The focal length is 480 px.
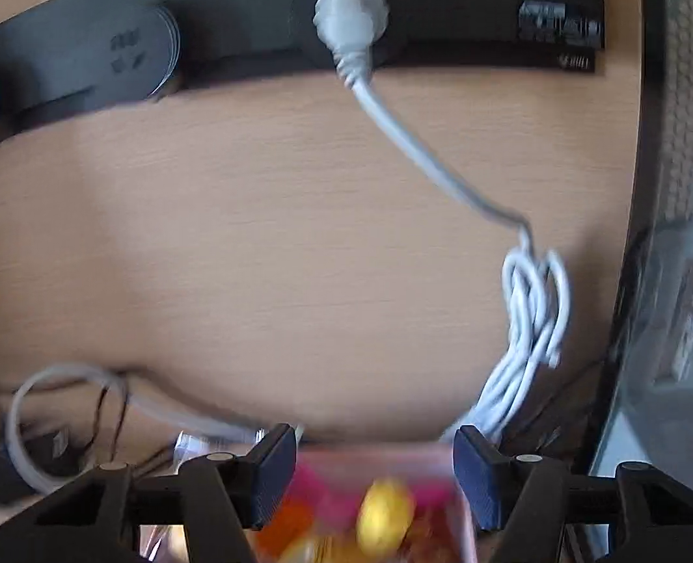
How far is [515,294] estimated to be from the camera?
0.272 metres

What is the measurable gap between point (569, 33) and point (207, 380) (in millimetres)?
349

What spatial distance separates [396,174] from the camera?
0.288m

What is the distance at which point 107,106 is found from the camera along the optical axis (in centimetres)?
28.0

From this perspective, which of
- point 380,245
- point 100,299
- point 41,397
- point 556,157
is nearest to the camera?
point 556,157

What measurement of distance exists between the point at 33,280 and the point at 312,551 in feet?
0.993

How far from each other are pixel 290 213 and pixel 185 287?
97mm

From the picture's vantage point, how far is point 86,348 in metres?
0.364

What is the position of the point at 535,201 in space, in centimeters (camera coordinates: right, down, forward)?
(11.7, -5.2, 28.5)

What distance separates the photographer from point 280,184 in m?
0.298

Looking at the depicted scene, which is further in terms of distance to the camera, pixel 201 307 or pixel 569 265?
pixel 201 307

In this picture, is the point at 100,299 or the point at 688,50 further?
the point at 100,299

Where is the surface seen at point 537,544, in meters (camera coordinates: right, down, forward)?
(0.028, 0.038, 0.059)

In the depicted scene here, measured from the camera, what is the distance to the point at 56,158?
0.298 metres

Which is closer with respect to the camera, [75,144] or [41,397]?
[75,144]

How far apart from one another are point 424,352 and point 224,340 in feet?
0.481

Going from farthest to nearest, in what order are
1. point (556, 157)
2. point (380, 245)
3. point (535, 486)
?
point (380, 245)
point (556, 157)
point (535, 486)

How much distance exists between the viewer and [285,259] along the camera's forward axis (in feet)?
1.047

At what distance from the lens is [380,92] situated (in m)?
0.267

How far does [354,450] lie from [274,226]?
15.6cm

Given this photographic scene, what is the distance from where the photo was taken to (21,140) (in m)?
0.292

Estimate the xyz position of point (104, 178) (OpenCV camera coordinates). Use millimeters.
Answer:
(-168, -74, 302)

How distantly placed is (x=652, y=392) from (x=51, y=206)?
1.398ft
